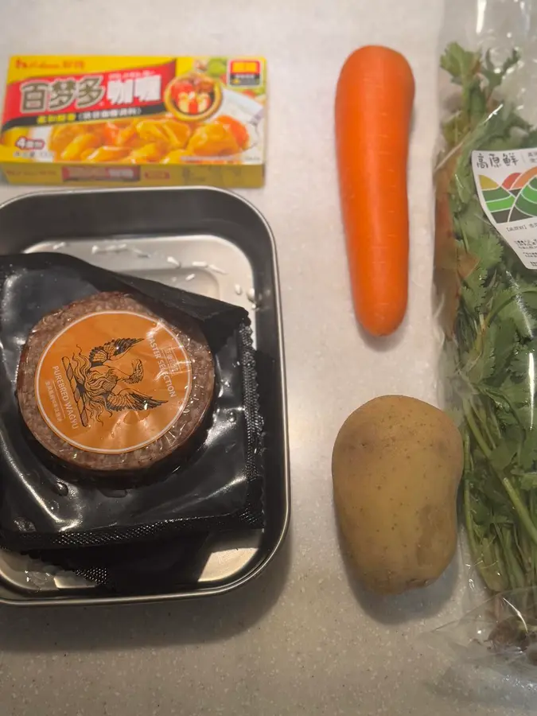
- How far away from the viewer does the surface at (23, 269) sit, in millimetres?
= 566
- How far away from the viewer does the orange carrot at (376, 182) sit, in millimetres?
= 597
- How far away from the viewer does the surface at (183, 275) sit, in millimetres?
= 610
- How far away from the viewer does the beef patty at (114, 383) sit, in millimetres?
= 520
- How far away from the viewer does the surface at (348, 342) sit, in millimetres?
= 591
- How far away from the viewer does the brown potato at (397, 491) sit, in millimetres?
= 484
